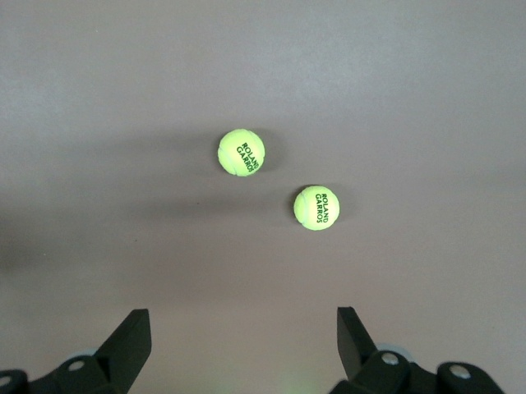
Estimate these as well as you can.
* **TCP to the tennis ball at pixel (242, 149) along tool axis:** 0.292 m
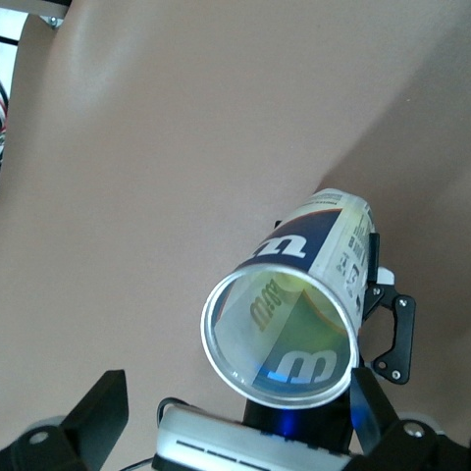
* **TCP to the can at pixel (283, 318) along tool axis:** 0.053 m
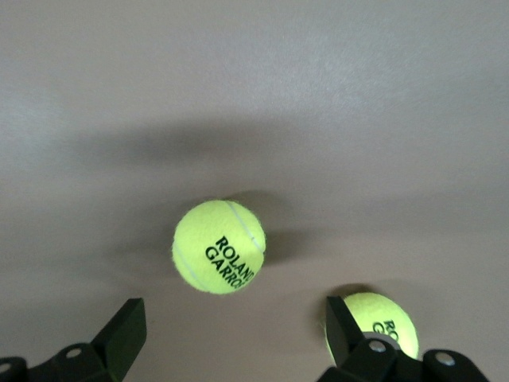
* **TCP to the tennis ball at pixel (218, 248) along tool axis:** 0.044 m
